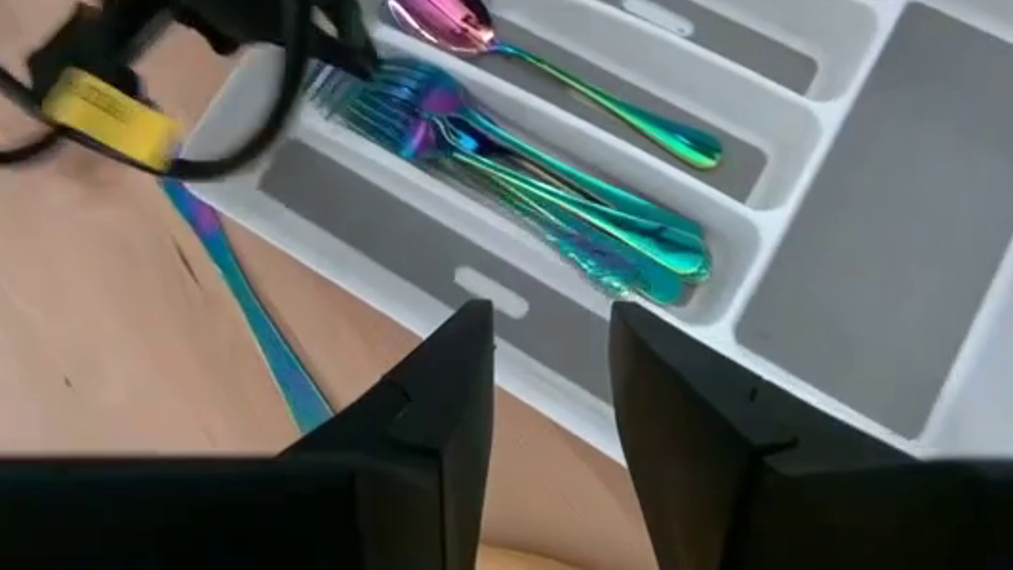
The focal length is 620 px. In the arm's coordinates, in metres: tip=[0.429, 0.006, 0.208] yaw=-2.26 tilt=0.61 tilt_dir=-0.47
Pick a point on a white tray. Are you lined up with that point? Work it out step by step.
White tray: pixel (880, 134)
Where the gripper would land if lowered vertically: (584, 360)
Error right in the picture ≈ 0.157 m
Error up in the picture ≈ 0.115 m
Picture right, in the arm's axes = (cos(yaw), sin(yaw)) = (cos(-2.26), sin(-2.26)) = (-0.636, -0.772)
Picture up, in the arm's axes = (-sin(yaw), cos(yaw)) = (0.772, -0.636)
Move = error right × picture right + error up × picture up = 0.157 × (-0.636, -0.772) + 0.115 × (0.772, -0.636) = (-0.011, -0.194) m
Goal = tip + move = (0.429, 0.006) + (-0.011, -0.194) = (0.418, -0.188) m
Distance to move = √((-0.011)² + (-0.194)²) = 0.194 m
Lined up (within 0.02 m)? 0.194 ≥ 0.02, so no
